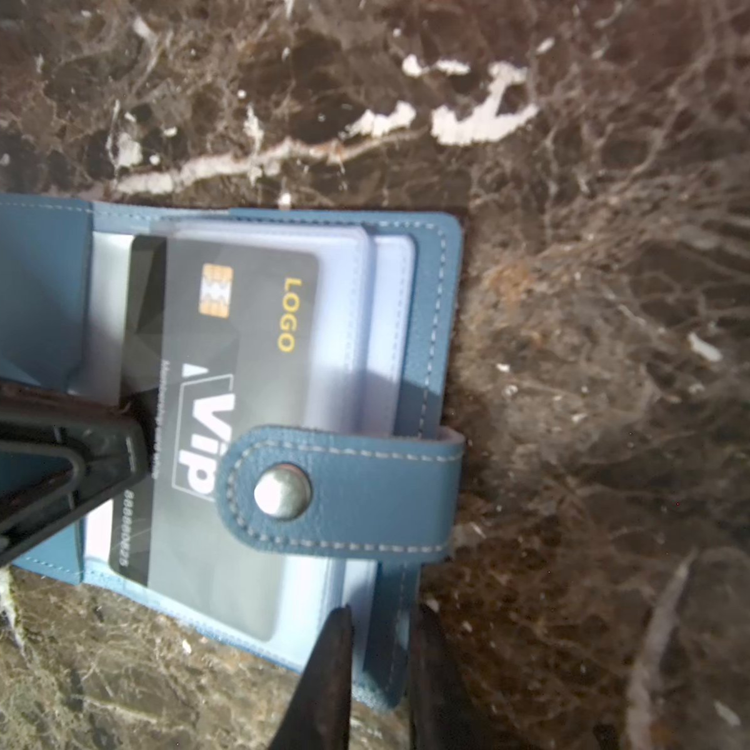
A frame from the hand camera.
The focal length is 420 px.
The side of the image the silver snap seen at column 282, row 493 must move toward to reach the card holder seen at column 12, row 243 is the left.
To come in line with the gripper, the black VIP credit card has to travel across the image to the right.
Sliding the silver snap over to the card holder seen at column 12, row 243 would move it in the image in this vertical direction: up.
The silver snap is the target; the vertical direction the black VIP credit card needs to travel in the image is down.
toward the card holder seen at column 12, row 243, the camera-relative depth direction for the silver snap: farther
